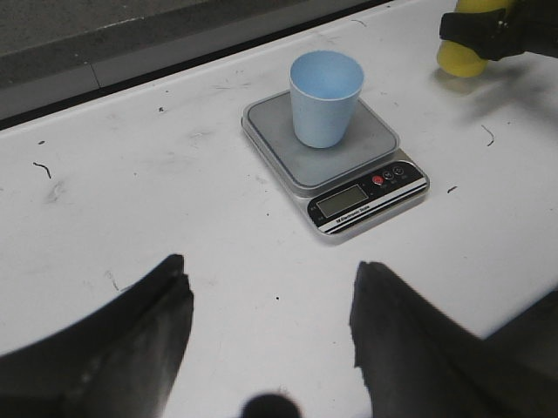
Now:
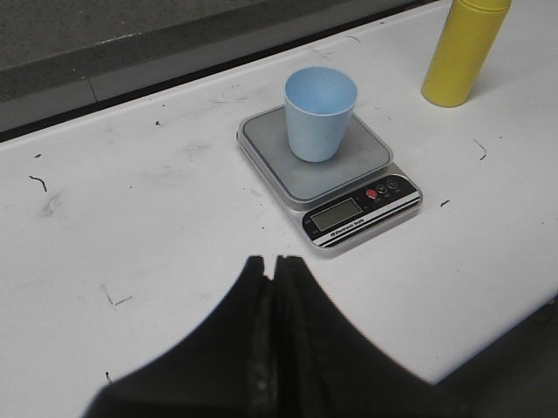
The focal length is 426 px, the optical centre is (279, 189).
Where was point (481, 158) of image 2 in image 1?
[489, 144]
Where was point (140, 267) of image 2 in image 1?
[145, 254]
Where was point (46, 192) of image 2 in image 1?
[50, 178]
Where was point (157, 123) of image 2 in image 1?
[160, 109]
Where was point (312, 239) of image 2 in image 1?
[318, 225]
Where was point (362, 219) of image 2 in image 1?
[368, 205]
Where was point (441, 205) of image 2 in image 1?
[448, 191]
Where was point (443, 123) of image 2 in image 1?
[450, 108]
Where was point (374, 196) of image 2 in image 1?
[380, 182]
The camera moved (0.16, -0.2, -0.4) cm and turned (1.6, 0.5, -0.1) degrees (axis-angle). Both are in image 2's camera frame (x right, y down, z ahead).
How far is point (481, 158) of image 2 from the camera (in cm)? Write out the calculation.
Same point in image 1: (489, 144)
Lens distortion: small
Corrected for the turn = (489, 144) rotated by (-1.6, -0.5, 0.1) degrees = (484, 157)
Shift in x = 484 - 481 = 3 px, too small to triangulate
Estimated depth ~ 54.5 cm
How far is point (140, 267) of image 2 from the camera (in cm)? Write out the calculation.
Same point in image 1: (145, 254)
Lens distortion: small
Corrected for the turn = (145, 254) rotated by (-1.6, -0.5, 0.1) degrees = (140, 266)
Shift in y = 266 - 267 = -1 px, too small to triangulate
Estimated depth ~ 43.6 cm
